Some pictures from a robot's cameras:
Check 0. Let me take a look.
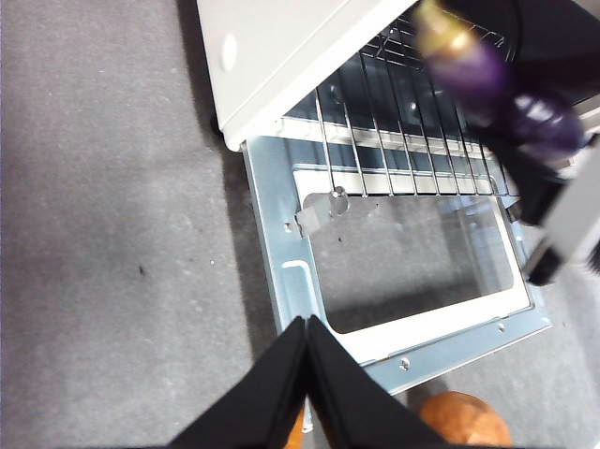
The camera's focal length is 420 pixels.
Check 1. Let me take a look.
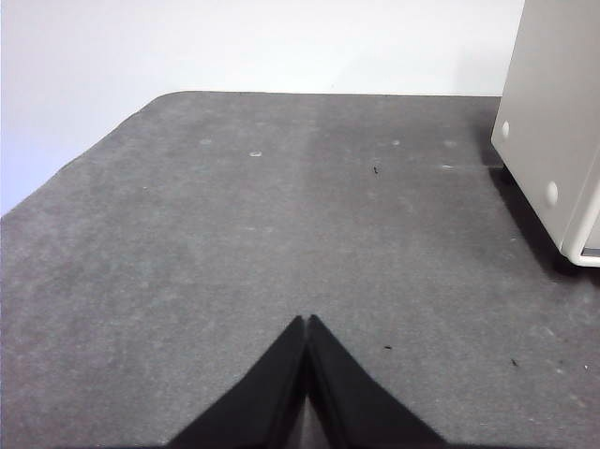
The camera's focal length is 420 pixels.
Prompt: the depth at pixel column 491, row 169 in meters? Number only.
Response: 0.463

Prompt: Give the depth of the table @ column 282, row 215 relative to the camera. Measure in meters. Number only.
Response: 0.390

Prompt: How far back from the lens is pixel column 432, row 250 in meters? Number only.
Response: 0.345

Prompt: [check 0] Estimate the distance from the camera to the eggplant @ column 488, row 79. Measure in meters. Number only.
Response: 0.260

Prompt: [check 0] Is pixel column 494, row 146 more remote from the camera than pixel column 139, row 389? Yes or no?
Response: yes

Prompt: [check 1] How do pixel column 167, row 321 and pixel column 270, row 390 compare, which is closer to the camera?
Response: pixel column 270, row 390

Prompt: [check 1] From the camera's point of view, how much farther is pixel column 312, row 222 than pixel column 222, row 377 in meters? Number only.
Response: 0.135

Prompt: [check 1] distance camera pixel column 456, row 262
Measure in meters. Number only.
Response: 0.332

